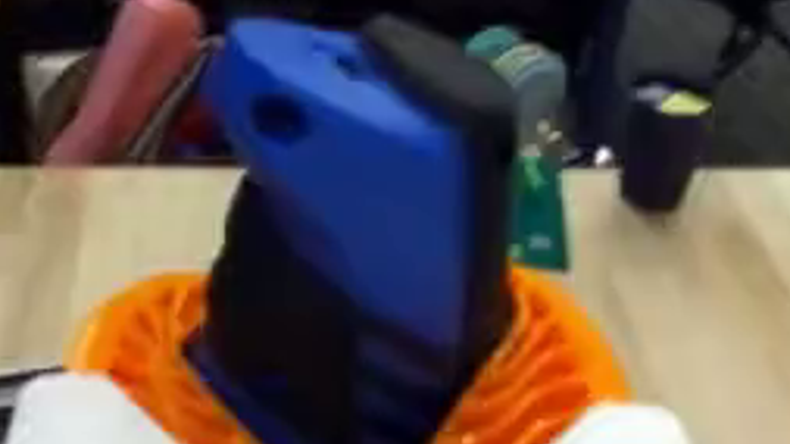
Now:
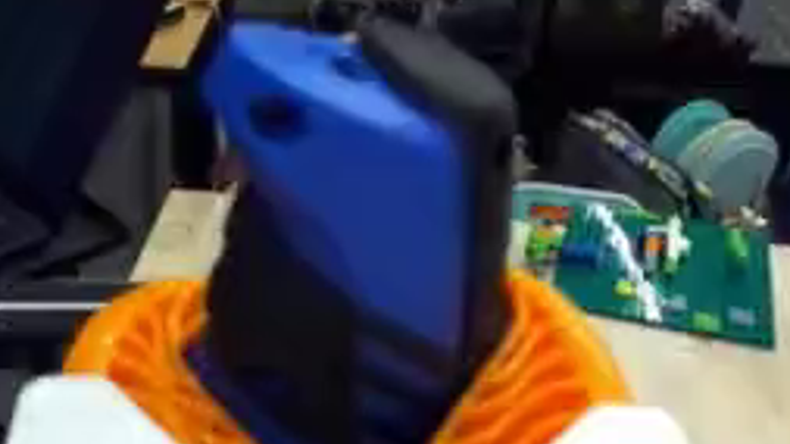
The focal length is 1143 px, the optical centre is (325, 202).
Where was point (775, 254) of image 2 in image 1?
[566, 181]
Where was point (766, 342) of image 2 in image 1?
[562, 265]
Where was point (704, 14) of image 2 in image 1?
out of view
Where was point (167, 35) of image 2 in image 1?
out of view
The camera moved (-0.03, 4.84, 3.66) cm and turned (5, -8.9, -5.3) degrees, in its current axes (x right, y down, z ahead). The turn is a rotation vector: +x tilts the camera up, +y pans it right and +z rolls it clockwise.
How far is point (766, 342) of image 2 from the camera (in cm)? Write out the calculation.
In image 1: (562, 265)
Lens distortion: small
With the camera's turn undone = (562, 265) rotated by (-5, 8.9, 5.3) degrees = (746, 403)
Parallax in y = 403 − 342 = 61 px
Pixels from centre = 403 − 202 = 201 px
Depth = (focal length × move down − pixels from centre × move ahead) ÷ parallax = (1143 × 4.84 − 201 × 3.66) ÷ 61 = (5532.12 − 735.66) ÷ 61 = 4796.46 ÷ 61 = 78.6 cm
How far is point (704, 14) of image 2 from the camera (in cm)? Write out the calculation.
In image 1: out of view, so can't triangulate
Estimated depth ≈ 254.5 cm
